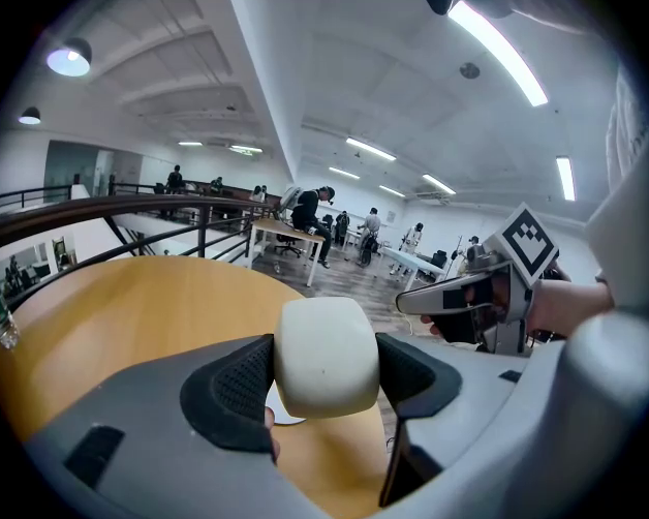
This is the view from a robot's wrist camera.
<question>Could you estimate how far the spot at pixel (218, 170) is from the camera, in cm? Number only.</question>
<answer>516.9</answer>
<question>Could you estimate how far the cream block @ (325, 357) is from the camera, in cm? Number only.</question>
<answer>6.7</answer>
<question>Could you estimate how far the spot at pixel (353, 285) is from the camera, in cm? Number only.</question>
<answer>276.8</answer>
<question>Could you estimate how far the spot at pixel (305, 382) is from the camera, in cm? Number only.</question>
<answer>6.4</answer>
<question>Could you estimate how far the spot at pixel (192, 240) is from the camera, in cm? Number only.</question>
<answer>281.0</answer>
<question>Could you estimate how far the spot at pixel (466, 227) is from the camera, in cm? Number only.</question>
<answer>410.3</answer>
